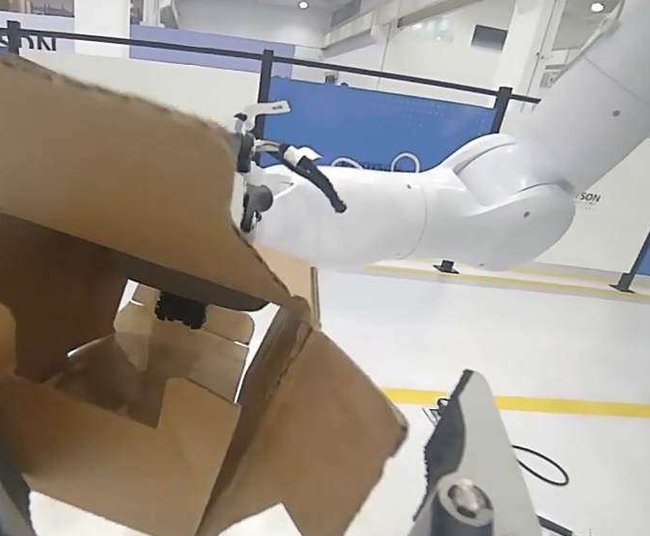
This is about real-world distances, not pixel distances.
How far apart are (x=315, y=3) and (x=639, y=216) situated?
5261 mm

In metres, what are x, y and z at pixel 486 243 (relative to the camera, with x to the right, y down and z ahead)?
(0.150, -0.021, 0.482)

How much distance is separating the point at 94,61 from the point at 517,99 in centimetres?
258.1

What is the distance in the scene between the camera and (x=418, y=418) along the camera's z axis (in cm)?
169.1

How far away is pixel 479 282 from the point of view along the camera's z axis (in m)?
3.52

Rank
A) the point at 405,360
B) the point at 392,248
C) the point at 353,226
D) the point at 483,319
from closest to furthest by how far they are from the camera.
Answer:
the point at 353,226 → the point at 392,248 → the point at 405,360 → the point at 483,319

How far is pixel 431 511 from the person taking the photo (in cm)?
8.0

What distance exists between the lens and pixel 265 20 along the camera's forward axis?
7001 millimetres

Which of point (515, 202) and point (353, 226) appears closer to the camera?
point (353, 226)

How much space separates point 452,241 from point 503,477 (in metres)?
0.39

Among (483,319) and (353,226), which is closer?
(353,226)

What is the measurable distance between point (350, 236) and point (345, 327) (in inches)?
77.82

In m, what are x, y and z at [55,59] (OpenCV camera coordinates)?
(-1.483, -1.190, 2.489)

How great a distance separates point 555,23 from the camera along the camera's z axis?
571.0 cm

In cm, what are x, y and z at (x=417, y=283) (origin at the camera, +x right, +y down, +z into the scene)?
(61.0, 11.5, 329.4)

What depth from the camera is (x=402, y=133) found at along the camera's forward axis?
10.397 feet

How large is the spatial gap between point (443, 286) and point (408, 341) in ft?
3.46

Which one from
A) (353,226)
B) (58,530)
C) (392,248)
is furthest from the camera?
(392,248)

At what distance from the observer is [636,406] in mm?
2148

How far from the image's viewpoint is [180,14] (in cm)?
664.6

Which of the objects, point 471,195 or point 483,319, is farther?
point 483,319

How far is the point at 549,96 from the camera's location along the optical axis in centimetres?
47.2

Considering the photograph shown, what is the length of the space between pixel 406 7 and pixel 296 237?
23.453ft
